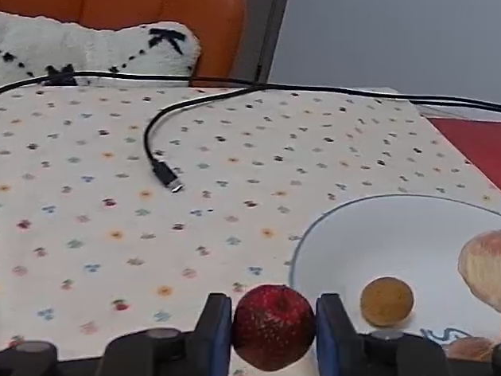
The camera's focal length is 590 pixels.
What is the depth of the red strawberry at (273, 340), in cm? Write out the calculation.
Physical size ≈ 2.2 cm
Edges: (273, 284), (273, 372)
Size in the image = 372 - 284 = 88 px
Depth = focal length × physical size / size in the image = 590 × 2.2 / 88 = 14.8 cm
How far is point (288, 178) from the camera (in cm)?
41.8
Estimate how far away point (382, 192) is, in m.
0.437
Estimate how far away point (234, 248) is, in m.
0.335
